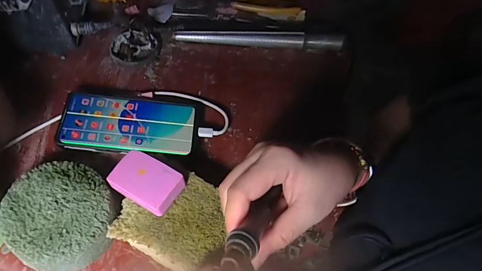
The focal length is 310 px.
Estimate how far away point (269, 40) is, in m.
0.45
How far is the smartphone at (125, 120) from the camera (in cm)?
37.3
